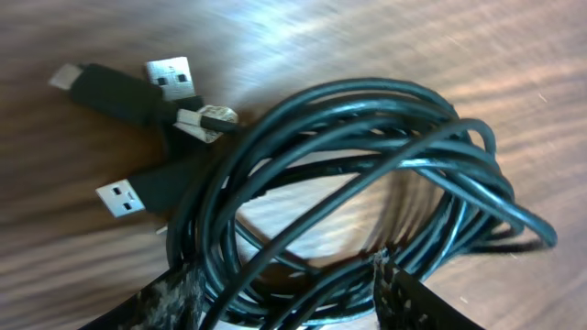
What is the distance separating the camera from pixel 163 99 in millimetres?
89

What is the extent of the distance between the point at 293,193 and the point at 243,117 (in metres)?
0.04

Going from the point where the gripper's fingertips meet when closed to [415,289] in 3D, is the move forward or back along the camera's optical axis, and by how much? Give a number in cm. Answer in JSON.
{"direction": "back", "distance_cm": 2.4}

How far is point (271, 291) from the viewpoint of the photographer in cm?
12.8

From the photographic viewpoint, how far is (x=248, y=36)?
10.0 centimetres

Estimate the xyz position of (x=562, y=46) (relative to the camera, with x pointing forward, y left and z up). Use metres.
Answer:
(0.149, -0.135, 0.060)

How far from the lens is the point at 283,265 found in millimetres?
128

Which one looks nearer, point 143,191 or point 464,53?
point 143,191

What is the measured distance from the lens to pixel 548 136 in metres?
0.17

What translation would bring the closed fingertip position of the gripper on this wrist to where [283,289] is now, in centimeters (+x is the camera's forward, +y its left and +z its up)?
(3.8, 0.4, -2.2)

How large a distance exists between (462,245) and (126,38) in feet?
0.53

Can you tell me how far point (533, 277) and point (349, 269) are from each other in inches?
6.17

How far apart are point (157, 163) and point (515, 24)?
165 mm

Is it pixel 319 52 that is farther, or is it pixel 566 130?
pixel 566 130

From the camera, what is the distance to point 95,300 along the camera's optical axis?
10.8cm

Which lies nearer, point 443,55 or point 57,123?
point 57,123

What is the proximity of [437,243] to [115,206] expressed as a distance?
13.5 cm

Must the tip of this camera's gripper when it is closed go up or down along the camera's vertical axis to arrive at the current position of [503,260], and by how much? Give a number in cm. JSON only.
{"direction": "down", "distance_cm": 2.6}

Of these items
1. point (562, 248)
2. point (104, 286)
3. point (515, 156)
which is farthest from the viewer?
point (562, 248)

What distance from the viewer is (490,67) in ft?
0.45

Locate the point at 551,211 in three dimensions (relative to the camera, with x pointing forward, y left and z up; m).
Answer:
(0.188, -0.164, -0.029)

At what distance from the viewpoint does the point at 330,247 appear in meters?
0.14

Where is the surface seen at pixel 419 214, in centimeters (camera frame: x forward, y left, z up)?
(15.0, -6.3, -2.4)

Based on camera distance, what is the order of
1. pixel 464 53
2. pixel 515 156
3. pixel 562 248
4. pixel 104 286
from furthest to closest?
1. pixel 562 248
2. pixel 515 156
3. pixel 464 53
4. pixel 104 286

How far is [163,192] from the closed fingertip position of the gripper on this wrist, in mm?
49

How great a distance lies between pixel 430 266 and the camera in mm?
139

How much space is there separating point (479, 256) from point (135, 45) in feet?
0.66
